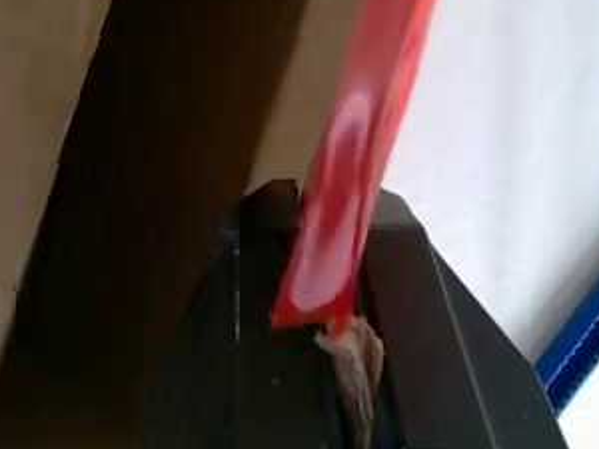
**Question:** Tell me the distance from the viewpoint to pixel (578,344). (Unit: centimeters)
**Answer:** 21.5 centimeters.

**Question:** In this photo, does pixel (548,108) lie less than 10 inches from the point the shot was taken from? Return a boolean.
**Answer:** True

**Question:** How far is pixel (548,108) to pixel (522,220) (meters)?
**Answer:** That's roughly 0.030 meters.

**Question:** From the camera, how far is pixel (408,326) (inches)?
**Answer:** 2.6 inches from the camera.

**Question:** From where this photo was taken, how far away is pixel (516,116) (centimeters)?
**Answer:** Depth: 20.3 centimeters.

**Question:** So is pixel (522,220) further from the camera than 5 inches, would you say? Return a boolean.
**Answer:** True

